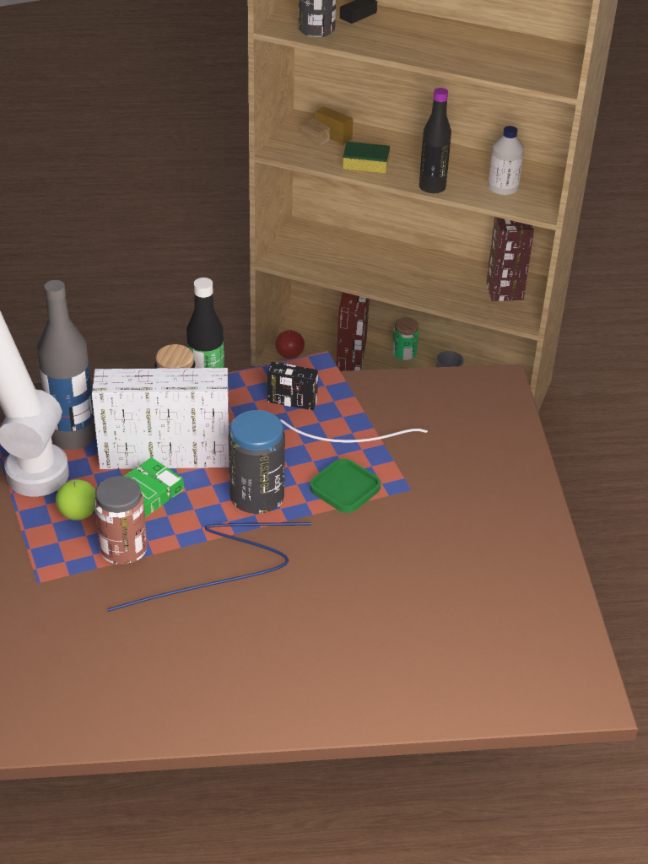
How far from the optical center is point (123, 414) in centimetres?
219.7

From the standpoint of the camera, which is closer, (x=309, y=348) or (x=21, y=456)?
(x=21, y=456)

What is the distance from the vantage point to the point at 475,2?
3.022 m

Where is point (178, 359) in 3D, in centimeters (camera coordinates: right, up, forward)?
(-23.1, 11.5, 224.8)

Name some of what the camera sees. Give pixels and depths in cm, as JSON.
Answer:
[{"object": "bottle", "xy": [66, 372], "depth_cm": 219.7}, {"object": "jar", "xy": [121, 520], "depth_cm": 205.0}]

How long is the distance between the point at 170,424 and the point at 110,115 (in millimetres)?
2550

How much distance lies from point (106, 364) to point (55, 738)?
180.5 centimetres

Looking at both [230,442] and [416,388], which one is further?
[416,388]

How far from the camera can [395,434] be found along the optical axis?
2.350m

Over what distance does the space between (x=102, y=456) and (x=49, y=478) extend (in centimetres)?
9.6

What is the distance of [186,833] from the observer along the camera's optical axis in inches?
101.86

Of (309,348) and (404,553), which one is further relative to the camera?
(309,348)

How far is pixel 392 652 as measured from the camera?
79.13 inches

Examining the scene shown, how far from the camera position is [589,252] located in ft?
13.178

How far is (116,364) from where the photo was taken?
3.585 meters

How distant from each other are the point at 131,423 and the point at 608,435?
1577 millimetres

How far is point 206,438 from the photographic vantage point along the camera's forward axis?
2238mm

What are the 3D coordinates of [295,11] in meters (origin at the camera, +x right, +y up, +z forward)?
(-0.061, 0.913, 3.073)
